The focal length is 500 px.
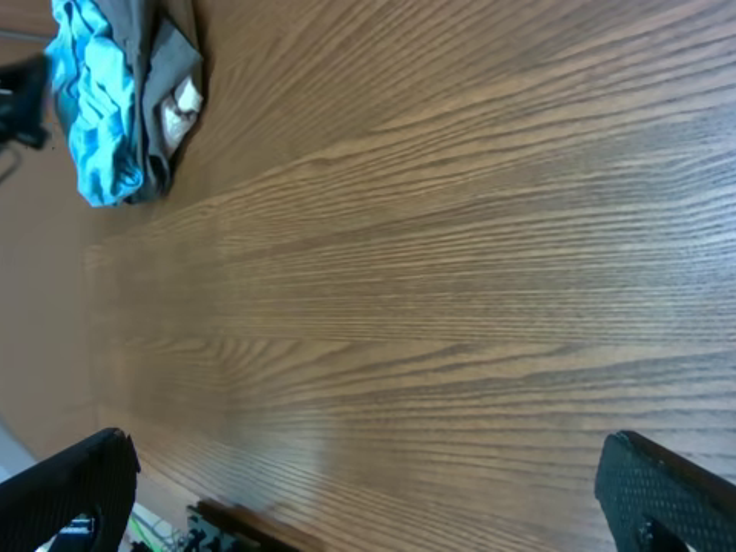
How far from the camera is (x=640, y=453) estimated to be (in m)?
0.083

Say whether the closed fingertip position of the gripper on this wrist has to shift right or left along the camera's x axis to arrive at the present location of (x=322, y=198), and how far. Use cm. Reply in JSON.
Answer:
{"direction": "left", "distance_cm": 3.8}

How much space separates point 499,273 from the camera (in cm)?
31.0

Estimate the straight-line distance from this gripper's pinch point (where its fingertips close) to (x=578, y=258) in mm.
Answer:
218

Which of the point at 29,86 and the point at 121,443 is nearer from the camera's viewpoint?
the point at 121,443

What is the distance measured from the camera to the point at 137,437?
2.521ft

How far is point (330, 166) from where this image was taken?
1.368 feet

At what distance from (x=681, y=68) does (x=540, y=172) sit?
8.2 cm

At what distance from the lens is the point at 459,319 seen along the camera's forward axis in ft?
1.093

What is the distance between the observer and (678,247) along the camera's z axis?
24.0 cm

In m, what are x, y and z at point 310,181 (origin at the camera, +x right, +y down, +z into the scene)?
(-0.050, -0.083, 0.436)

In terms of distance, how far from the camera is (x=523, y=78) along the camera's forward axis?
29.2cm

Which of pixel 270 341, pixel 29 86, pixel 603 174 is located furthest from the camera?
pixel 29 86

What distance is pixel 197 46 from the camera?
0.547 meters

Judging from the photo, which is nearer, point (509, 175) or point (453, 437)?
point (509, 175)

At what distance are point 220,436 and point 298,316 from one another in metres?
0.219

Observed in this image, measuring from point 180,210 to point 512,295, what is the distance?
0.466 meters

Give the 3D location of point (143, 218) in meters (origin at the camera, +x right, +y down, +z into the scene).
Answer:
(-0.322, -0.083, 0.711)

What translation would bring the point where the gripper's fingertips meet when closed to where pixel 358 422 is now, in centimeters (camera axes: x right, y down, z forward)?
(-0.8, 8.5, 31.3)

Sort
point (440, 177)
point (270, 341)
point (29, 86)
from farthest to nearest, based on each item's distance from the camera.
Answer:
point (29, 86), point (270, 341), point (440, 177)

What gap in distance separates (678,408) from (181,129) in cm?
53.8

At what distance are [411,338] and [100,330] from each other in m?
0.716

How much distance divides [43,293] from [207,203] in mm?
492

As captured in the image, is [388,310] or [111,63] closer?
[388,310]

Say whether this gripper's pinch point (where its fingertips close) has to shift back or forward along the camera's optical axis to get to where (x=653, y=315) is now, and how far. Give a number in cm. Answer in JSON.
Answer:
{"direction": "forward", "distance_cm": 15.4}

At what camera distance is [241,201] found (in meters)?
0.519

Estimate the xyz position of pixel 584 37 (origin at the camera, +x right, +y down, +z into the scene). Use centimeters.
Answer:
(11.7, -12.9, 26.6)
